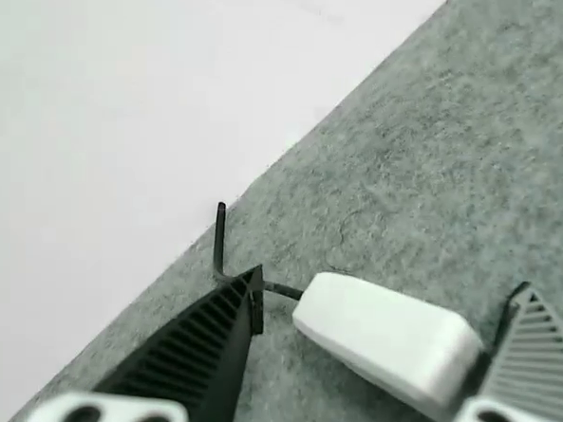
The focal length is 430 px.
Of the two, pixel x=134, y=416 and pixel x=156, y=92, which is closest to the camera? pixel x=134, y=416
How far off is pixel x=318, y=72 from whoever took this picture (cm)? around 25.9 cm
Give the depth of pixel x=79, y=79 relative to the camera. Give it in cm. around 23.8 cm
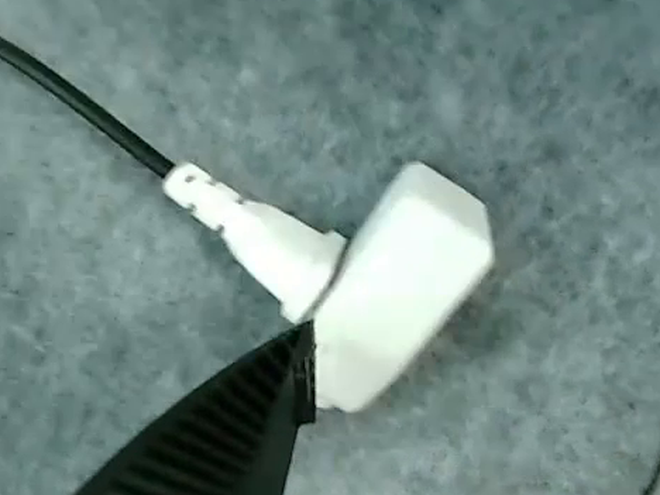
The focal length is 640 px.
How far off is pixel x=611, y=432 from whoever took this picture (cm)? around 15.8 cm
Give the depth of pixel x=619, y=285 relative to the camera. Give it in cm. around 14.6 cm
